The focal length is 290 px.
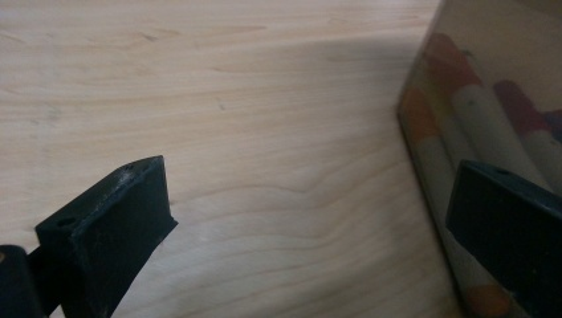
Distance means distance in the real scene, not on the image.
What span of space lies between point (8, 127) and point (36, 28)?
4.01 inches

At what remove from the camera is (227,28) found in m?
0.237

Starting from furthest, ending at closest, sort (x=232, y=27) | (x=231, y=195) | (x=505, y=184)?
(x=232, y=27)
(x=231, y=195)
(x=505, y=184)

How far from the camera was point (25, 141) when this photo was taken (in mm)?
142

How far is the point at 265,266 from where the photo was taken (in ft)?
0.408

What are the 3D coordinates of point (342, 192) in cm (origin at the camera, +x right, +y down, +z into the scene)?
(3.3, 1.8, 15.3)

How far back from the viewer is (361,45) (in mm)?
252

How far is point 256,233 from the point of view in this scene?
13.3cm

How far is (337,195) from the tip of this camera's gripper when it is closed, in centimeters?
4.5

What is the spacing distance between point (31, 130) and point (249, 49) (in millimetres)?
147

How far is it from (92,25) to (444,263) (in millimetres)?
277

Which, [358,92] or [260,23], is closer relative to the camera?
[358,92]

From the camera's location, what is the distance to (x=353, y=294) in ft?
0.401

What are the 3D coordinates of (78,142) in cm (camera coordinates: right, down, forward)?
(-10.5, -0.9, 14.8)

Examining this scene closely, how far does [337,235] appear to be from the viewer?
13.8 cm

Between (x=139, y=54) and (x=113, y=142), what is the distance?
8.0 centimetres

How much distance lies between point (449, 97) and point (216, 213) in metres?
0.130

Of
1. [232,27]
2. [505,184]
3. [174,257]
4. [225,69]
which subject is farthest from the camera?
[232,27]

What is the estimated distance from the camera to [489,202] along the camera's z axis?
0.076 m

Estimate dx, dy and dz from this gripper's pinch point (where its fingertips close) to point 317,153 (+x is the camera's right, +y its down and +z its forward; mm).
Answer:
(12, -11, 55)

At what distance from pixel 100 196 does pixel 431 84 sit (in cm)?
17.2

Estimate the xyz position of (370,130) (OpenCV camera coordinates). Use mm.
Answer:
(58, -19, 186)

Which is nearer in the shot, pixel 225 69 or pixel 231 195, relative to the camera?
pixel 231 195

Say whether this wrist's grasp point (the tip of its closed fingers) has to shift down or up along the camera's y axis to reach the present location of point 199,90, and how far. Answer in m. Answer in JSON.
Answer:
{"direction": "up", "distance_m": 0.052}

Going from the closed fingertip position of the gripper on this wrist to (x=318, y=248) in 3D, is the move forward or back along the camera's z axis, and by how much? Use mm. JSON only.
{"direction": "forward", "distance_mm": 19}

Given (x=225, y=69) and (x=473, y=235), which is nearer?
(x=473, y=235)

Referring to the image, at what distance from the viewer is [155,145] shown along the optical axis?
155 millimetres
